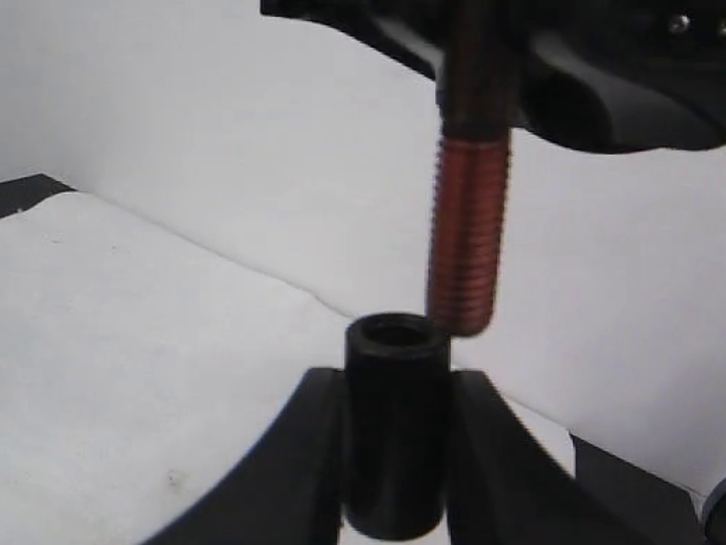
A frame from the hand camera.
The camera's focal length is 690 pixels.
Prompt: Less than 100 mm from the camera: is that where the spot at x=593, y=540 is? Yes or no?
Response: yes

Prompt: Where along the depth axis is the spot at x=570, y=37, counting from the camera? No need to be exact. Use a full sentence.
Response: The picture puts the spot at x=570, y=37 at a depth of 76 mm.

Prompt: How far away does the spot at x=135, y=125 sit from the point where this was shot? No need to be exact. Use a full sentence.
Response: As far as I can tell, the spot at x=135, y=125 is 724 mm from the camera.

Prompt: What's the depth to the short black sleeve at x=396, y=443? No need to be exact. Use a full sentence.
Response: The depth of the short black sleeve at x=396, y=443 is 109 mm.

Prompt: the spot at x=226, y=197 vs the spot at x=656, y=37, which is further away
Use a full sentence.
Response: Of the two, the spot at x=226, y=197 and the spot at x=656, y=37, the farther is the spot at x=226, y=197.

Prompt: hey which is further back, the spot at x=586, y=257 or the spot at x=216, y=249
Use a full sentence.
Response: Comparing the spot at x=216, y=249 and the spot at x=586, y=257, the more distant object is the spot at x=216, y=249.

Prompt: What's the spatial distance between the short black sleeve at x=396, y=443 and the spot at x=570, y=37? No need to be exact. Use a full sentence.
Response: The Euclidean distance from the short black sleeve at x=396, y=443 to the spot at x=570, y=37 measures 65 mm.

